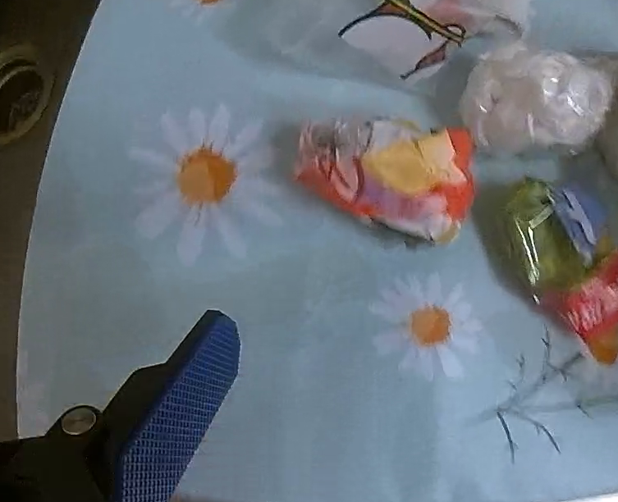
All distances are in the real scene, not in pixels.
### How distant is the spot at <75, 127> from the spot at <223, 188>? No need to be exact.
7 cm

### Need depth of the spot at <290, 193> from the camera. No need to be exact.
20 cm

### Need depth of the spot at <607, 70> from the camera. No need to be exact.
16 cm

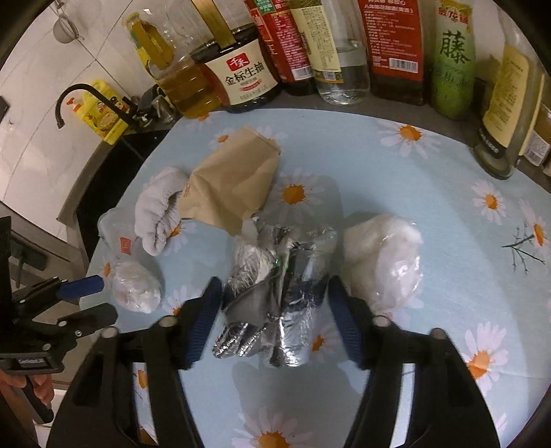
### How distant is the spot at <123, 95> from the spot at <374, 304>? No need to be exact.
88 cm

### Need depth of the spot at <444, 191> from the camera. No need to be exact.
13 cm

### Need depth of the spot at <195, 328> from the camera. No need to be exact.
8 cm

